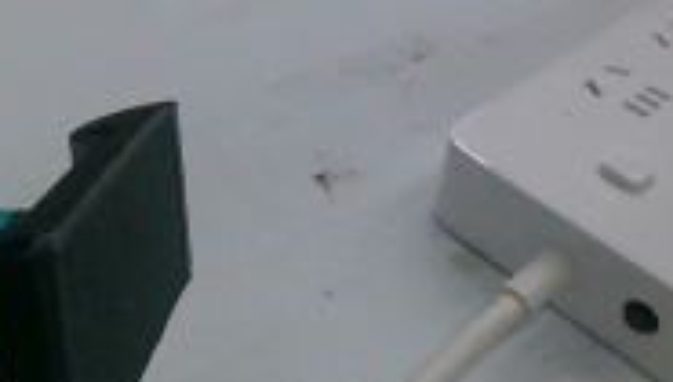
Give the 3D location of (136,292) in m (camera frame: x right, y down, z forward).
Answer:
(-0.023, 0.011, 0.092)

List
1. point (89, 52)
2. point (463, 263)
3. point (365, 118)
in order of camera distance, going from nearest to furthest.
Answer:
1. point (463, 263)
2. point (365, 118)
3. point (89, 52)

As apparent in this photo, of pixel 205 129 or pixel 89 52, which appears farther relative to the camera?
pixel 89 52

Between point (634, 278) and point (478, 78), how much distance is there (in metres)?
0.120

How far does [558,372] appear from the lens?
0.632 ft

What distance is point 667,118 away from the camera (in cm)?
22.0

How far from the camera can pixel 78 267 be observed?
0.077 metres

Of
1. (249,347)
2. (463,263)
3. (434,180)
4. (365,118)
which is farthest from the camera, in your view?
(365,118)

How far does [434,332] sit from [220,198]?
75 mm

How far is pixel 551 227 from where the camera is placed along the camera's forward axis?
194 millimetres

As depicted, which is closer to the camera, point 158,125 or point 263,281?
point 158,125

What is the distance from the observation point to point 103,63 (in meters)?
0.279

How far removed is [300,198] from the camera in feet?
0.769

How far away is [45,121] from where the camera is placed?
25.5cm

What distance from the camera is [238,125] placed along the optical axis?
0.846ft

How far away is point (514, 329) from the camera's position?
0.202m

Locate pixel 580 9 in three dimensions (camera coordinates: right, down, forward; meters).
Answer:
(0.103, -0.077, 0.324)

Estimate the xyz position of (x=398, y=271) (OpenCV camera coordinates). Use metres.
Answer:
(0.017, 0.021, 0.215)

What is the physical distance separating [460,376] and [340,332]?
35mm

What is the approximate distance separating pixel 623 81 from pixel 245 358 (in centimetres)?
13.7

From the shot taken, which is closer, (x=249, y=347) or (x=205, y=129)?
(x=249, y=347)

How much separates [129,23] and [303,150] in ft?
0.322
